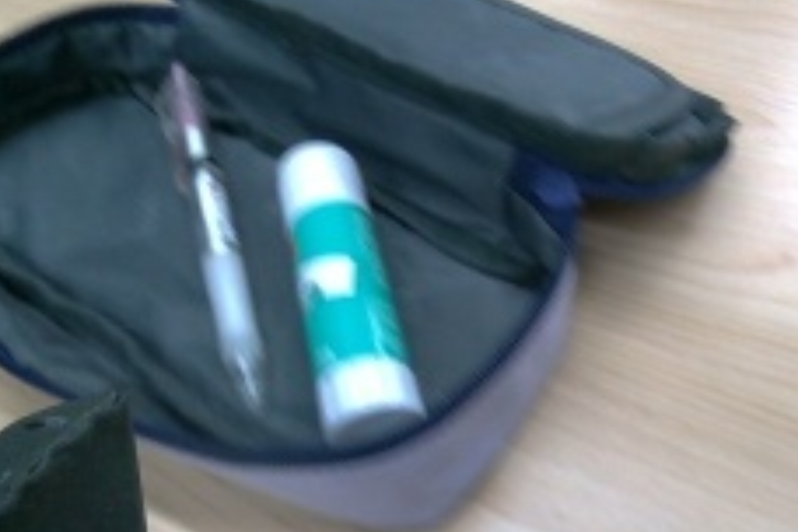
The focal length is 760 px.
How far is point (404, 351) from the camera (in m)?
0.19
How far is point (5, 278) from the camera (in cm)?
23.2
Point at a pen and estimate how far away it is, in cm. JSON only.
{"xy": [222, 267], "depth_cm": 22.2}
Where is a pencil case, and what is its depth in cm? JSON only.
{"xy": [505, 120], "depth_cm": 20.5}
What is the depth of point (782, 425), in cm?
20.6
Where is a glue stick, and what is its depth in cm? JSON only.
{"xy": [372, 404], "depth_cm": 17.8}
